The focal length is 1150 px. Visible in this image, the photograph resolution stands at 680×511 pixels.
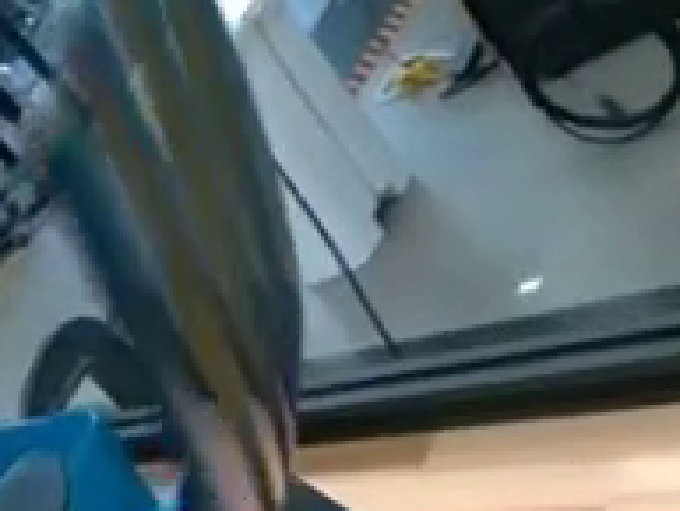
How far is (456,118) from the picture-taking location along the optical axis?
9.073ft

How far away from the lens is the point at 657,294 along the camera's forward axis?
73.71 inches

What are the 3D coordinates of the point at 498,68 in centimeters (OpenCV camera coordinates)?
(33.9, -42.7, 282.2)

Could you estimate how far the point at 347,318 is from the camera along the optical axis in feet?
7.78

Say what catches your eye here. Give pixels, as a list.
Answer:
- fork [181, 185]

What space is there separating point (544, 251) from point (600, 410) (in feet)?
5.77

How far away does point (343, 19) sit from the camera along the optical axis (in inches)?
143.25

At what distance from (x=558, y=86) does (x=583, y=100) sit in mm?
91

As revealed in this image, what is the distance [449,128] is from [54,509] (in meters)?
2.69

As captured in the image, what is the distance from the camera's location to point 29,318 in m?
3.44

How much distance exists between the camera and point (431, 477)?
421 millimetres

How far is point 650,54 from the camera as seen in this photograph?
2381mm

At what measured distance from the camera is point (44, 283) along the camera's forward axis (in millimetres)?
3600

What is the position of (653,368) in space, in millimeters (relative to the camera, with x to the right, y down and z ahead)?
(90, 34, 376)
